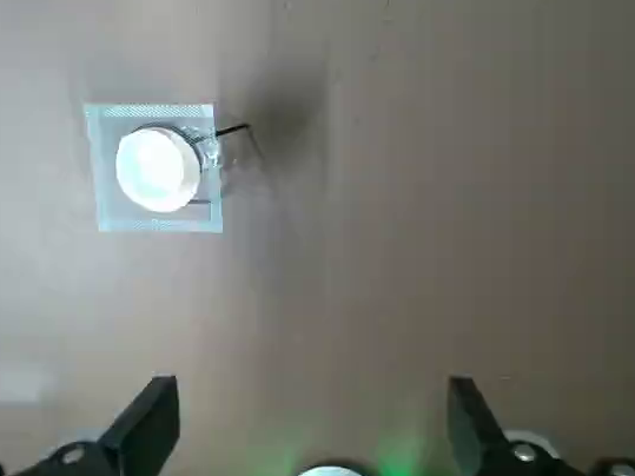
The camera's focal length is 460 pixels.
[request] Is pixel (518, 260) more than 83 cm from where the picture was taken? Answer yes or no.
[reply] No.
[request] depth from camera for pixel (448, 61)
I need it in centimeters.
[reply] 51.5
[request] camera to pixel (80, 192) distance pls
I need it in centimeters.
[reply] 60.3
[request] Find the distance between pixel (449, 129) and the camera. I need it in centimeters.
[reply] 53.6
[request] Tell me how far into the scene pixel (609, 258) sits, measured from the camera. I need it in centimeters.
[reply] 56.2
